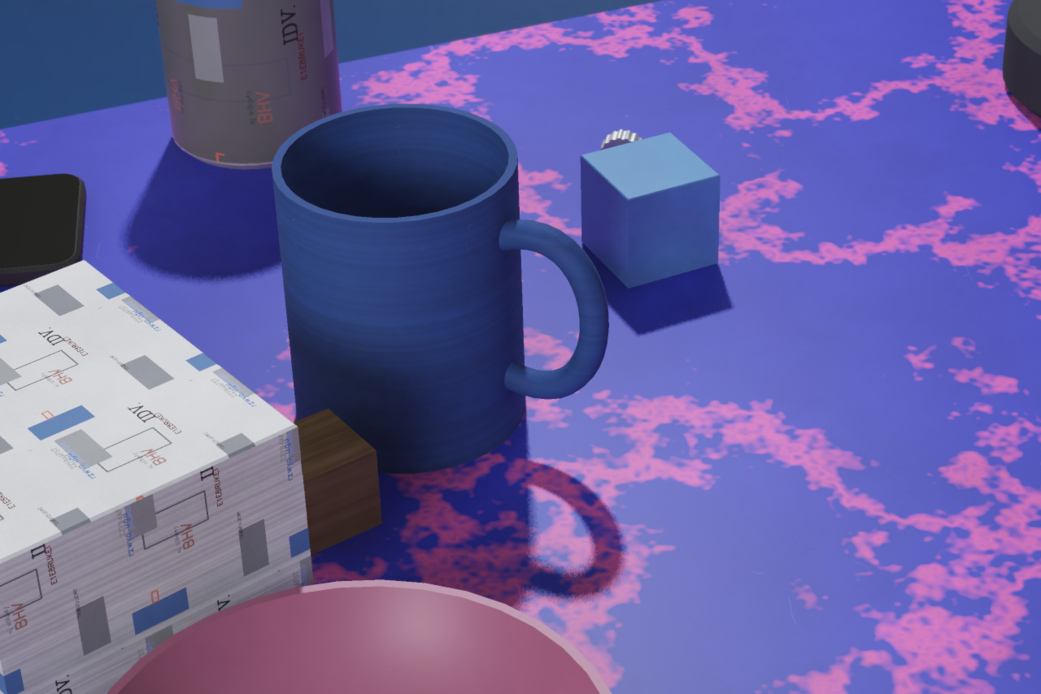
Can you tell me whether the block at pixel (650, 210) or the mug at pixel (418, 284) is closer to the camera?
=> The mug.
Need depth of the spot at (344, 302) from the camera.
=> 74.7 cm.
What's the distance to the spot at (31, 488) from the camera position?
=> 64.5 cm.
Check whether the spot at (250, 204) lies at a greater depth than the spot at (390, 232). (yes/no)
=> Yes.
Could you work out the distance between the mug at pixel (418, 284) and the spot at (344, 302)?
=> 2.6 cm.
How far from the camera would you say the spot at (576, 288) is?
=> 74.8 cm.
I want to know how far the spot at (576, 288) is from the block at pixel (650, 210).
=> 12.3 cm.
